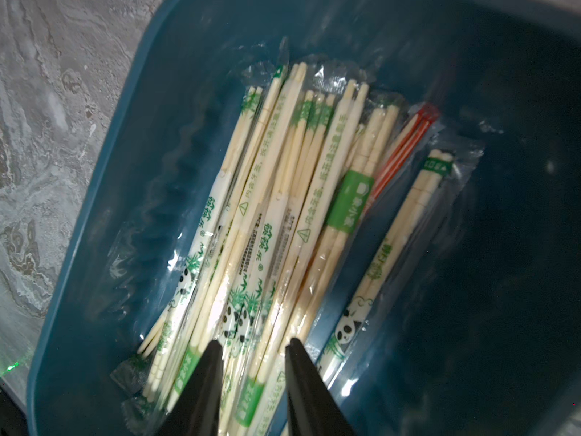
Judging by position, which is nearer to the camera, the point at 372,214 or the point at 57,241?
the point at 372,214

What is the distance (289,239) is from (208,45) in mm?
90

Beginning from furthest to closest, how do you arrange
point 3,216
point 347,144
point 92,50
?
point 3,216 → point 92,50 → point 347,144

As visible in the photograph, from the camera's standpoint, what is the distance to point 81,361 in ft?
0.40

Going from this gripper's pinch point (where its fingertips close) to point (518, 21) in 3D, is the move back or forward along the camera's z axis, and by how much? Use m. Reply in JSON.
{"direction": "back", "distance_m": 0.022}

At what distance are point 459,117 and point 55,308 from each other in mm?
196

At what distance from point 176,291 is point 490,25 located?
170 mm

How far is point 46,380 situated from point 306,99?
0.18 meters

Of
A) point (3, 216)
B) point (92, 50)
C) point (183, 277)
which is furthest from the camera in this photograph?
point (3, 216)

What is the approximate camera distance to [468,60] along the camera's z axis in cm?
8.7

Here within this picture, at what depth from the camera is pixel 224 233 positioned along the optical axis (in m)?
0.13

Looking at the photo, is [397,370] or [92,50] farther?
[92,50]

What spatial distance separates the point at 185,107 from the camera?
0.11 metres

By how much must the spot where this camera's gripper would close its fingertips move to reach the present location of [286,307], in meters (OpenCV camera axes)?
(0.010, -0.007, 0.030)

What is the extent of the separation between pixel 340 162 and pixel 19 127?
266mm

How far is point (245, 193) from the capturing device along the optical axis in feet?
0.42

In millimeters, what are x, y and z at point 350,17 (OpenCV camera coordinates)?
(21, -67, 90)

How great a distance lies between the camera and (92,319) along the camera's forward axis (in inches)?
4.65

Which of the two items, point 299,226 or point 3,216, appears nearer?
point 299,226

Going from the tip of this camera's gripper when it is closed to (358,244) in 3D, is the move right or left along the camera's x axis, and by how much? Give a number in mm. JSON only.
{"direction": "right", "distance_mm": 48}

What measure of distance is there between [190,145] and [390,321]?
141 millimetres

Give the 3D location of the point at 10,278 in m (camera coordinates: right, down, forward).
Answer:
(-0.256, 0.052, 0.189)

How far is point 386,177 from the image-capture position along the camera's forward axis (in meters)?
0.12

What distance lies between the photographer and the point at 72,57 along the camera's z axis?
16.5 centimetres

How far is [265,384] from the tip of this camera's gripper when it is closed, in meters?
0.05

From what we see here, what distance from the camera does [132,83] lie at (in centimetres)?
8.4

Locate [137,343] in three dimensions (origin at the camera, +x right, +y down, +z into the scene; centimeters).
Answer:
(-10.5, 8.0, 15.5)
